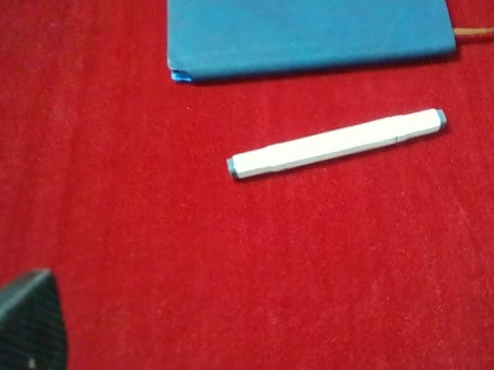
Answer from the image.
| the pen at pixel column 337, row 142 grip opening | 2 centimetres |
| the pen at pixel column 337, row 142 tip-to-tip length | 15 centimetres |
